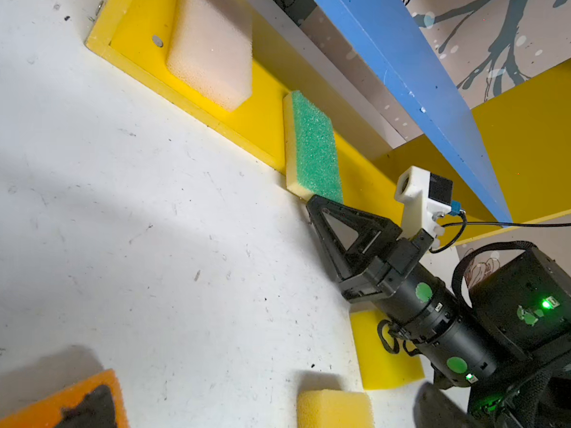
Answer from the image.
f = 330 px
Relative to the gripper in the camera image, which side does the green sponge seen at (311,155) leave unoccupied, right or left?
Answer: Left.
Suppose a calibration error shifted a marker from the green sponge seen at (311,155) to the pale sponge seen at (208,59). In which direction is the shift, left or right?
Answer: Left.
